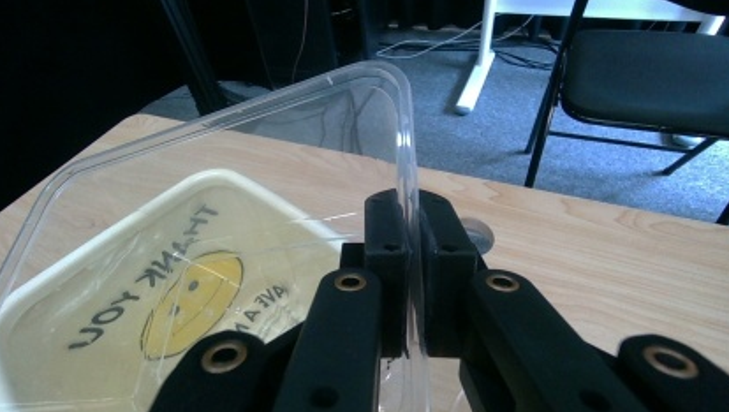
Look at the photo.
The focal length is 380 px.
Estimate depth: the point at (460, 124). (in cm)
144.7 centimeters
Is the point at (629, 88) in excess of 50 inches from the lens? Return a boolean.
false
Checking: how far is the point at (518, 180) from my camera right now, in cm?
122.3 centimeters
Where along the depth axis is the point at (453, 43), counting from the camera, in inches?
72.9 inches
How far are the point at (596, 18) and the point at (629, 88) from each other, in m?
0.829 meters
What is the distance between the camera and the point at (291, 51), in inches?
60.1 inches
